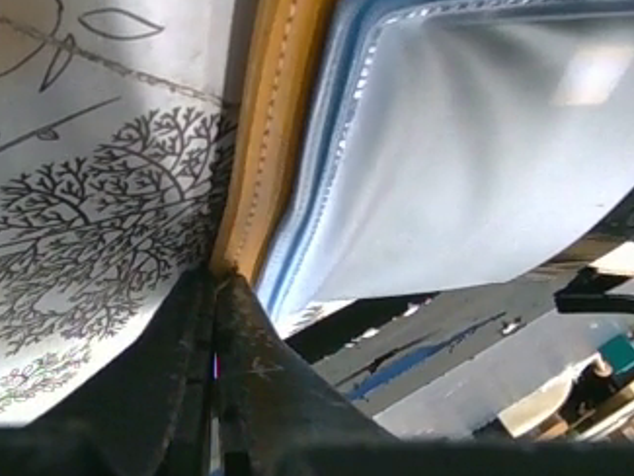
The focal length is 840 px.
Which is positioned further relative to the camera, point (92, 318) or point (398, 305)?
point (398, 305)

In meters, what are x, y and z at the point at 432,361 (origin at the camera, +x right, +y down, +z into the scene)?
(0.044, 0.048, 0.339)

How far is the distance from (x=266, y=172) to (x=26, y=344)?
0.163 ft

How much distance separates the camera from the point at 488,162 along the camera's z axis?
12.4 cm

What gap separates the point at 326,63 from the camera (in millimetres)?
99

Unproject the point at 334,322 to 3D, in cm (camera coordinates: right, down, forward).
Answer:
(0.4, 2.3, 23.8)

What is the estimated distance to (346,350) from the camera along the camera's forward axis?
0.846 ft

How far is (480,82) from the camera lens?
107 millimetres

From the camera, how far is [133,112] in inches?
3.83

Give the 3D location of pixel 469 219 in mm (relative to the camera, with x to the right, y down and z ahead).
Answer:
(24, -3, 137)

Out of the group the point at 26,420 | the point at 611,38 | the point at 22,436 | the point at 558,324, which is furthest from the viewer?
the point at 558,324

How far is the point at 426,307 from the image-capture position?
0.266m

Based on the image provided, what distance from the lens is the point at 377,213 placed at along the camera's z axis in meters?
0.128

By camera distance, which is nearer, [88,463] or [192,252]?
[88,463]

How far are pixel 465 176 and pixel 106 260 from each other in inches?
2.16

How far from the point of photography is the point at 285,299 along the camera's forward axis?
146 mm

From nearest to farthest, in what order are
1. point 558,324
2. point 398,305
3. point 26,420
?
point 26,420
point 398,305
point 558,324

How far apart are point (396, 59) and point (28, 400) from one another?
97 mm

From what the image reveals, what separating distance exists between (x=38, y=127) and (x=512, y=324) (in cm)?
29.3

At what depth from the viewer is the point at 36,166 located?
9.6 centimetres

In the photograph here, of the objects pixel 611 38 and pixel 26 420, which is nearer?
pixel 611 38

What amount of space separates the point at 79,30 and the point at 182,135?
0.029 meters
